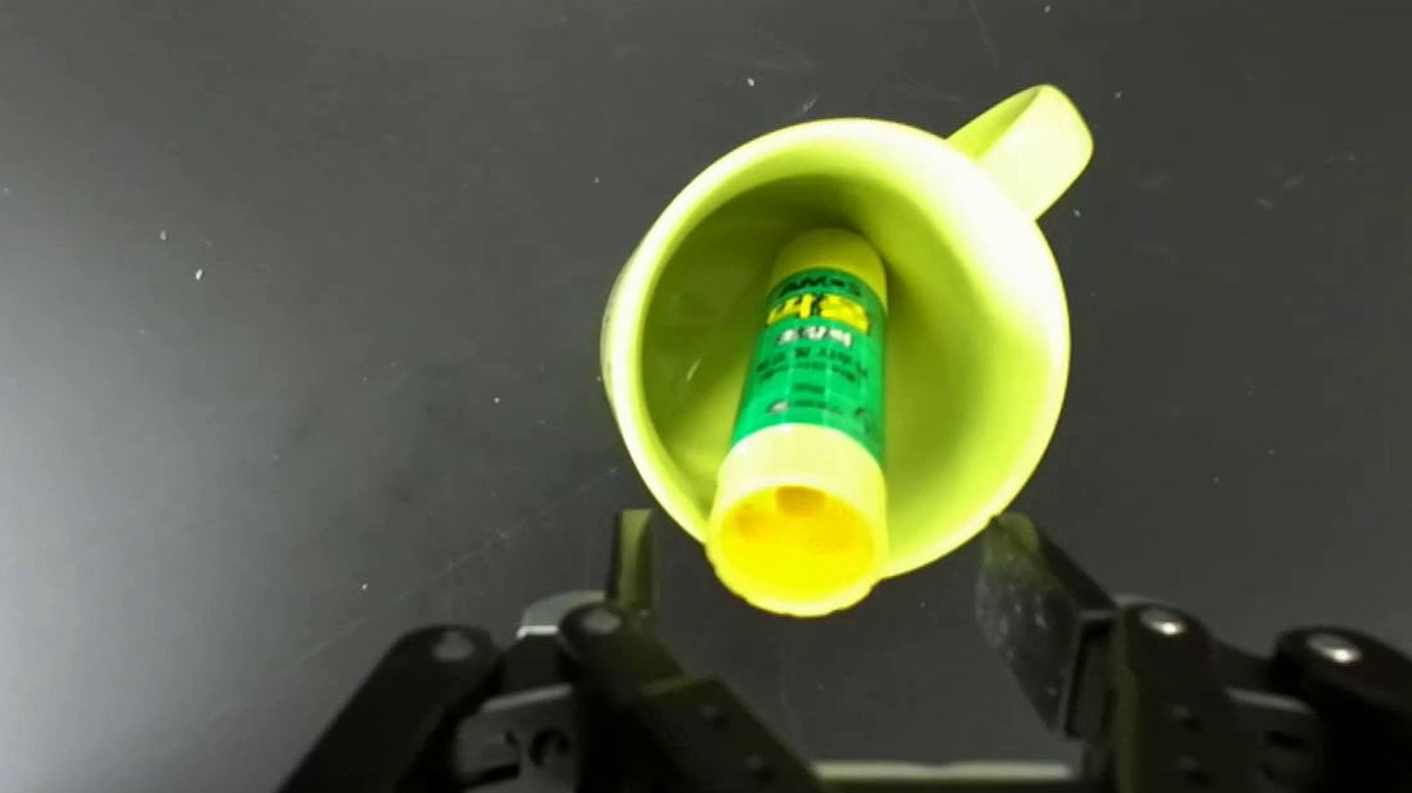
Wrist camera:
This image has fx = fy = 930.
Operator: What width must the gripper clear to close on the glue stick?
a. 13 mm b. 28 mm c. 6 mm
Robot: b.
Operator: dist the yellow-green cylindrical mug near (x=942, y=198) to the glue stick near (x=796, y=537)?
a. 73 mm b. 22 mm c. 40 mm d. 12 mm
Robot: a.
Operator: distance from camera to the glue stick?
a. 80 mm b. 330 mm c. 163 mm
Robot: c.
